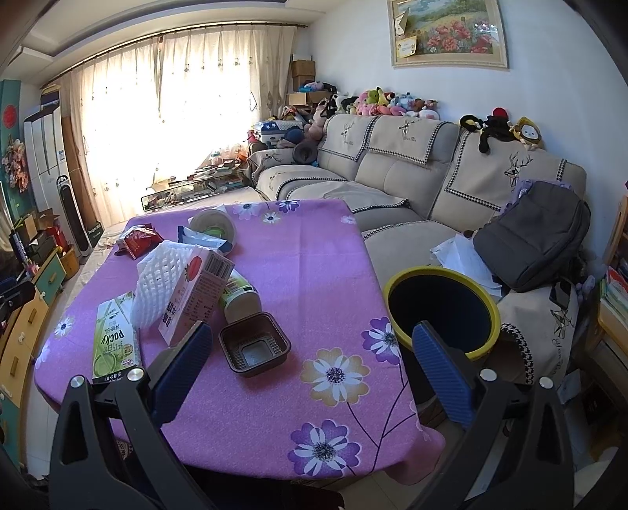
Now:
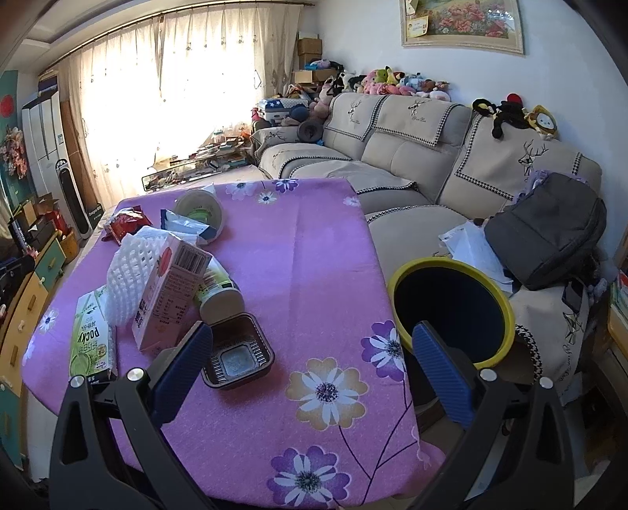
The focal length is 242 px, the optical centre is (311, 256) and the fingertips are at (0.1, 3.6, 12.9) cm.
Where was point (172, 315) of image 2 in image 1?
[201, 314]
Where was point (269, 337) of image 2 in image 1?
[284, 331]
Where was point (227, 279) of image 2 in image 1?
[247, 284]
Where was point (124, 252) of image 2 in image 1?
[157, 259]
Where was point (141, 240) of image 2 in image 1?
[172, 249]
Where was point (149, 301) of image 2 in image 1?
[178, 303]
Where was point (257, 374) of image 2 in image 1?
[276, 361]
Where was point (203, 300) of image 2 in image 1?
[228, 301]
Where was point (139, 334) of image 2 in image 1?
[167, 332]
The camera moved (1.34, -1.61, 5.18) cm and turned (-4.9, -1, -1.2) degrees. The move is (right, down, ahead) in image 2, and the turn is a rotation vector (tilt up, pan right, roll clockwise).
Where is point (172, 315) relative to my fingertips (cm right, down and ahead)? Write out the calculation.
Same point in image 1: (201, 314)
Lens distortion: too large to triangulate
Depth by eye ≈ 20.3 cm
Right of the camera ≈ -13.6 cm
Down from the camera ≈ 5.7 cm
From the fingertips = (right, down, depth) - fingertips = (-13.6, 5.7, 20.3) - (0.1, 3.6, 12.9) = (-13.7, 2.1, 7.4) cm
Would the fingertips close on that exact spot? no
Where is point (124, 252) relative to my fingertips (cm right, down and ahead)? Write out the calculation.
Same point in image 1: (157, 259)
Lens distortion: too large to triangulate
Depth by eye ≈ 18.5 cm
Right of the camera ≈ -18.5 cm
Down from the camera ≈ -0.5 cm
From the fingertips = (right, down, depth) - fingertips = (-18.5, -0.5, 18.5) - (0.1, 3.6, 12.9) = (-18.6, -4.1, 5.6) cm
Would the fingertips close on that exact spot? no
